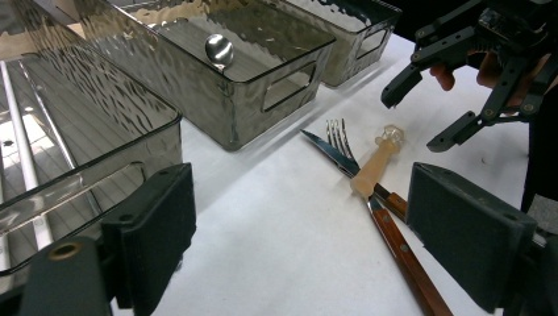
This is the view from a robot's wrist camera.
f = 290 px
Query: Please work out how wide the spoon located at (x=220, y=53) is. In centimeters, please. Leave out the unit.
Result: 4.1
